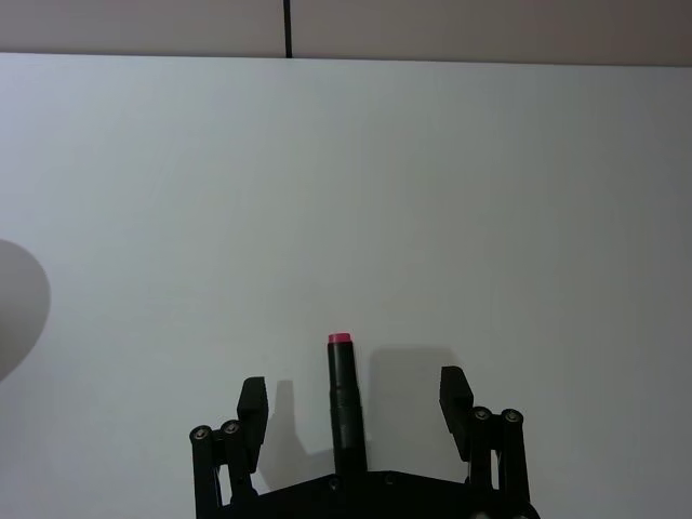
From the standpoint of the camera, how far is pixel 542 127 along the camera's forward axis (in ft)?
1.106

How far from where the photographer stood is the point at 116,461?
217mm

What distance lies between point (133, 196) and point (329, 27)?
6.95 inches

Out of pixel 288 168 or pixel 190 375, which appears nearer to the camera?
pixel 190 375

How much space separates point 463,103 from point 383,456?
265 millimetres

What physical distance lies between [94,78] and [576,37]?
0.359 metres

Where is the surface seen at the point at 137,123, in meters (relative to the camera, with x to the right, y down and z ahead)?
(-0.144, -0.095, 0.296)

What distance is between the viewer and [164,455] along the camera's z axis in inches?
8.68

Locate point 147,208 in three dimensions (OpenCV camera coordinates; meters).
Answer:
(-0.125, -0.033, 0.270)

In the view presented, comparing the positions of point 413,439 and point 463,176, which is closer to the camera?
point 413,439

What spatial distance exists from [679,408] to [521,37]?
277 mm

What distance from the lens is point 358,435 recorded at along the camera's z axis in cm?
22.0

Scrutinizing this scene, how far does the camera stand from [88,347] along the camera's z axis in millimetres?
233

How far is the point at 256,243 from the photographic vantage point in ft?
0.886

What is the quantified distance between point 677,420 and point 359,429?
20.9cm

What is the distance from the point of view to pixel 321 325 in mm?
256

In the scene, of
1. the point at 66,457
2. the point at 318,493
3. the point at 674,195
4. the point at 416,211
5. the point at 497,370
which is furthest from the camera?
the point at 674,195

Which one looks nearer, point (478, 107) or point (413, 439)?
point (413, 439)

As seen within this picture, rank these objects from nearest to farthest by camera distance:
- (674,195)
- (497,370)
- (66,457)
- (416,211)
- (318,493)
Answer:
1. (318,493)
2. (66,457)
3. (497,370)
4. (416,211)
5. (674,195)

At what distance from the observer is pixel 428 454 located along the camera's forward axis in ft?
0.784

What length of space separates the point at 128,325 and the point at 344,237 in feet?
0.456

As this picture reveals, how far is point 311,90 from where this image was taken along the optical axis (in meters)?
0.328

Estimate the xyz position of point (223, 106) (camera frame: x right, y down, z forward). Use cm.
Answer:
(-8.9, -11.3, 31.3)
